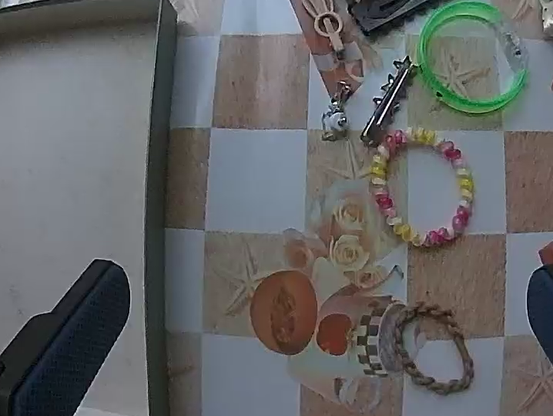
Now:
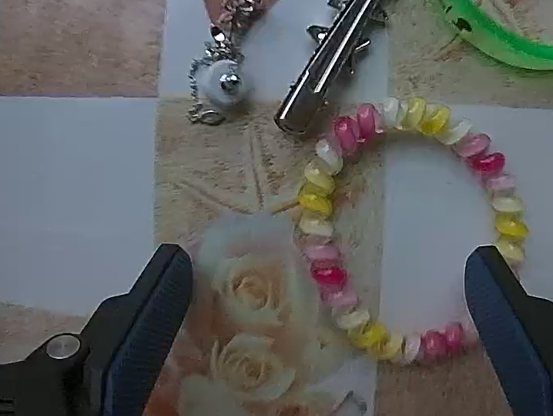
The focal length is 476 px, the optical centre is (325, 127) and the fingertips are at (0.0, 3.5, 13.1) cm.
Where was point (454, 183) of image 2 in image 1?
[438, 163]
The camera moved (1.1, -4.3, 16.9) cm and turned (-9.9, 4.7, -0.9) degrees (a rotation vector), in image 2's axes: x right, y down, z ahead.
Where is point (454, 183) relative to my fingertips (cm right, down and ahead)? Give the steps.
Match in image 1: (438, 163)
Lens distortion: small
Corrected for the turn = (438, 163) rotated by (9.9, -4.7, 0.9) degrees = (398, 82)
Disparity in y = 82 - 183 = -101 px
Pixels from centre = 82 - 127 = -45 px
Depth = (focal length × move down - pixels from centre × move ahead) / disparity = (476 × (-4.3) - (-45) × 16.9) / (-101) = (-2046.8 - (-760.5)) / (-101) = -1286.3 / (-101) = 12.7 cm
Right of the camera ≈ 3.6 cm
Down from the camera ≈ 1.6 cm
From the fingertips = (right, down, depth) - fingertips = (3.6, 1.6, 12.7) - (0.0, 3.5, 13.1) = (3.6, -1.9, -0.4) cm
If I closed now, would that point be between the fingertips? no
